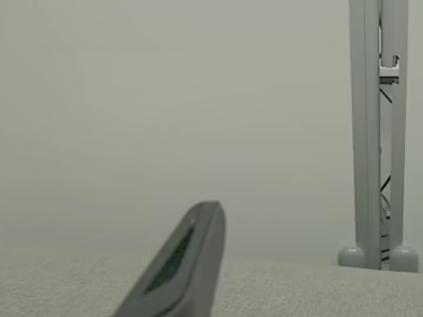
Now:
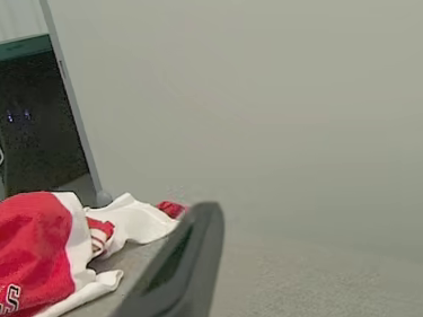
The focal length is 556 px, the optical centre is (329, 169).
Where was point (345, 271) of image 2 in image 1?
[73, 263]
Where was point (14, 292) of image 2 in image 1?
out of view
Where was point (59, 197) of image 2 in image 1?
out of view
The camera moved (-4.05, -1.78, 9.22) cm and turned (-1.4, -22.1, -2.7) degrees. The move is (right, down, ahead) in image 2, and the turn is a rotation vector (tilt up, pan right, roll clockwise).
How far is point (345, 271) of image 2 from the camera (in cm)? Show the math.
Same point in image 1: (73, 263)
Lens distortion: small
Without the rotation = (73, 263) rotated by (1.4, 22.1, 2.7) degrees = (301, 235)
Shift in x = 301 - 345 = -44 px
Pixels from centre = 301 - 329 = -28 px
Depth = (focal length * move right - pixels from centre * move ahead) / shift = (556 * (-4.05) - (-28) * 9.22) / (-44) = (-2251.8 - (-258.16)) / (-44) = -1993.64 / (-44) = 45.3 cm
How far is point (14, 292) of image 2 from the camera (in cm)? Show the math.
Same point in image 1: out of view, so can't triangulate
Depth by eye ≈ 39.6 cm
